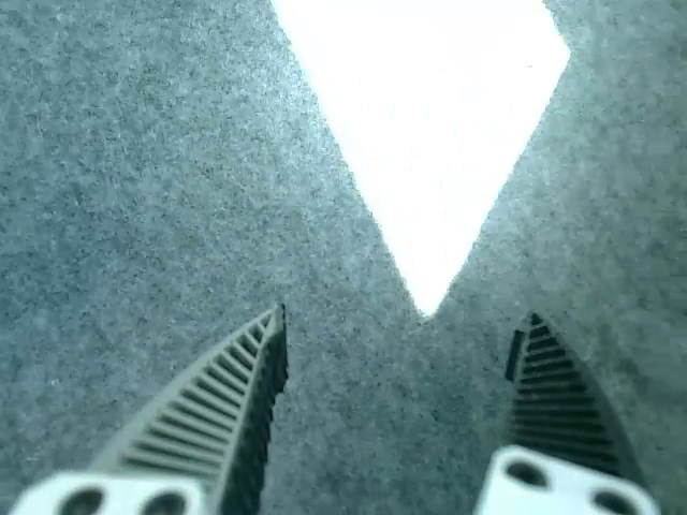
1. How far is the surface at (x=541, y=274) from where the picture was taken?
0.211 meters
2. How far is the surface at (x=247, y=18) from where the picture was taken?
0.206 meters
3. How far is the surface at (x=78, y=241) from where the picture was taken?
0.184 meters
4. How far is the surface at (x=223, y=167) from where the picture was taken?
0.196 meters
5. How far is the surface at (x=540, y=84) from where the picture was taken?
0.223 meters
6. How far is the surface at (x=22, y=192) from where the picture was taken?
0.183 meters
